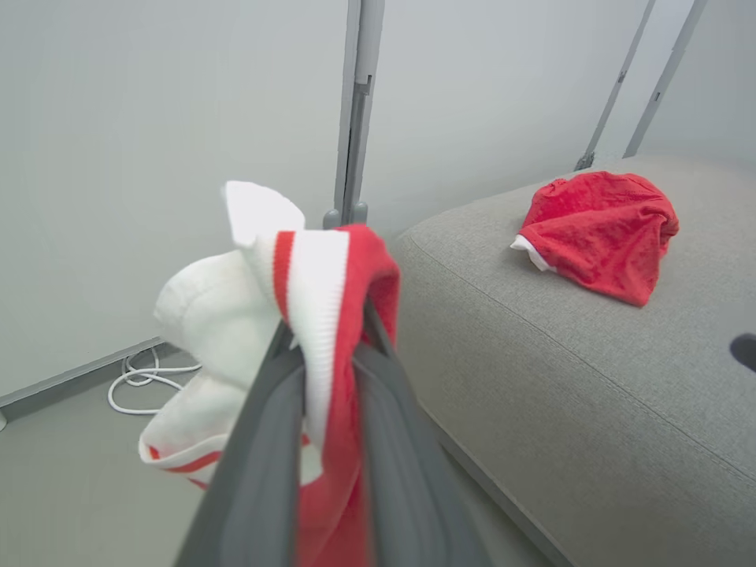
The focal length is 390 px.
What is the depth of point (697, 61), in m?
1.08
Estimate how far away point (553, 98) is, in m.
1.08
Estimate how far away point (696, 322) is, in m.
0.39
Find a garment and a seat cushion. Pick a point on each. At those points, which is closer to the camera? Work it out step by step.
Garment: pixel (598, 231), depth ≈ 42.3 cm
Seat cushion: pixel (594, 398), depth ≈ 36.4 cm
Depths: 36.4 < 42.3
Closer: seat cushion
